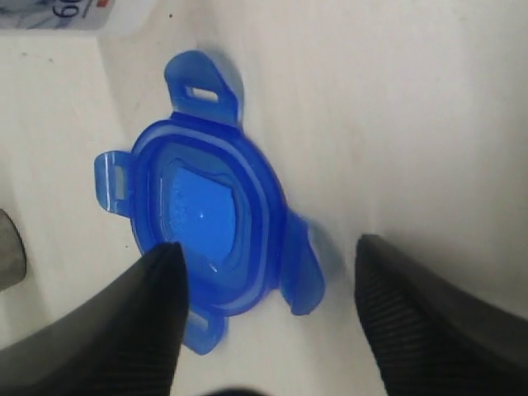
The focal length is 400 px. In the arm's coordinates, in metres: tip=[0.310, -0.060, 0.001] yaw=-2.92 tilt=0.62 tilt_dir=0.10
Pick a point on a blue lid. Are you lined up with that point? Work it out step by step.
Blue lid: at (195, 185)
Spot straight below the gripper: (312, 253)
Offset right in the picture ~ -0.056 m
Offset up in the picture ~ 0.014 m
Picture right, in the arm's axes = (cos(yaw), sin(yaw)) = (cos(-2.92), sin(-2.92)) = (-0.976, -0.220)
Picture up, in the arm's axes = (-sin(yaw), cos(yaw)) = (0.220, -0.976)
Move = offset right * picture right + offset up * picture up = -0.056 * (-0.976, -0.220) + 0.014 * (0.220, -0.976) = (0.058, -0.001) m
New position = tip + move = (0.310, -0.060) + (0.058, -0.001) = (0.368, -0.061) m
Length of the move = sqrt(0.058**2 + (-0.001)**2) = 0.058 m
Lined up (within 0.02 m)? 0.058 >= 0.02, so no
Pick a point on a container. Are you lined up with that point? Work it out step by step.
Container: at (96, 16)
Spot straight below the gripper: (312, 253)
Offset right in the picture ~ -0.081 m
Offset up in the picture ~ 0.079 m
Picture right, in the arm's axes = (cos(yaw), sin(yaw)) = (cos(-2.92), sin(-2.92)) = (-0.976, -0.220)
Picture up, in the arm's axes = (-sin(yaw), cos(yaw)) = (0.220, -0.976)
Move = offset right * picture right + offset up * picture up = -0.081 * (-0.976, -0.220) + 0.079 * (0.220, -0.976) = (0.096, -0.059) m
New position = tip + move = (0.310, -0.060) + (0.096, -0.059) = (0.406, -0.119) m
Length of the move = sqrt(0.096**2 + (-0.059)**2) = 0.113 m
Lined up (within 0.02 m)? 0.113 >= 0.02, so no
